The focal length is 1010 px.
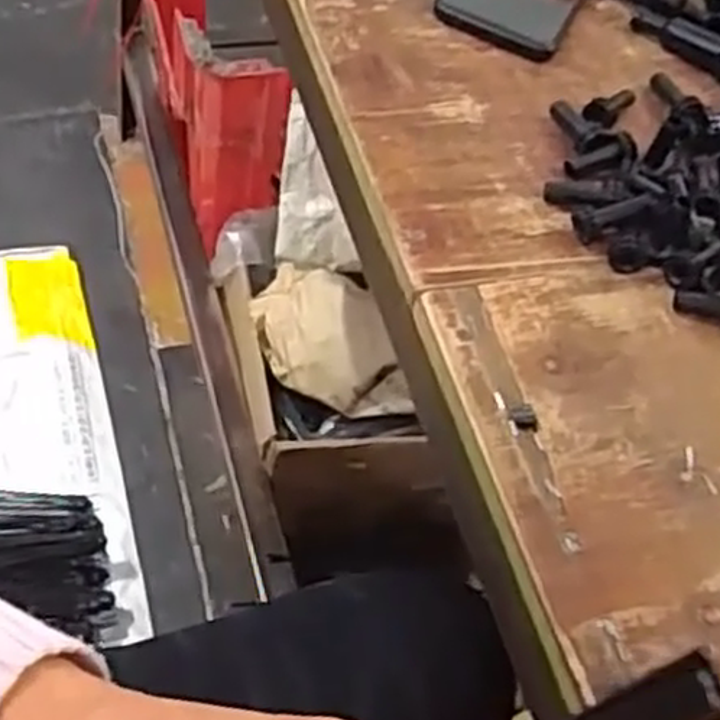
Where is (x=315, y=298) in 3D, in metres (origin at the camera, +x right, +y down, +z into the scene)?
(-0.046, -0.063, 1.017)

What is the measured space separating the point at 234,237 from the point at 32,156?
460mm

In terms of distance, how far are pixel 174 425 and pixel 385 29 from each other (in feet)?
2.476

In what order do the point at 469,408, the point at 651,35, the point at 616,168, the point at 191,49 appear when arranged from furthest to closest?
the point at 191,49 → the point at 651,35 → the point at 616,168 → the point at 469,408

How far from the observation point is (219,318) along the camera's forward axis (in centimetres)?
115.6

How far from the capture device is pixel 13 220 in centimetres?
134.7

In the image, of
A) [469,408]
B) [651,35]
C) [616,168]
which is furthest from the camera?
[651,35]

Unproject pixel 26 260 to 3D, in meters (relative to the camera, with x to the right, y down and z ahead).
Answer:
(-0.435, -0.130, 1.288)

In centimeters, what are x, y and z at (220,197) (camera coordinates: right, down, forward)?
(-16.9, -19.6, 120.4)

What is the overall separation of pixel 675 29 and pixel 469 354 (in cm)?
26.5

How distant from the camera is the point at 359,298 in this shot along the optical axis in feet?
3.311

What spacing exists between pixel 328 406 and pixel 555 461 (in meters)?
0.613

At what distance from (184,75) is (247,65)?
0.094m

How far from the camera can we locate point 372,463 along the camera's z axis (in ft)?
3.353

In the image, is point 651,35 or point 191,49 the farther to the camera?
point 191,49

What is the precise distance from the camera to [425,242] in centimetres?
48.7

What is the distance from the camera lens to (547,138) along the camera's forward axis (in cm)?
54.1

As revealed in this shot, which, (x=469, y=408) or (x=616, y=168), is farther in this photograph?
(x=616, y=168)

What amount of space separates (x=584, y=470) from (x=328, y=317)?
59.1 centimetres

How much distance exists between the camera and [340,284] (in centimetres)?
101.3

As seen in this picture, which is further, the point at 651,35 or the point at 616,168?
the point at 651,35

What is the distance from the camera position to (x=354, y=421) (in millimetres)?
1039

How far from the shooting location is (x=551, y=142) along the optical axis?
53.9 cm
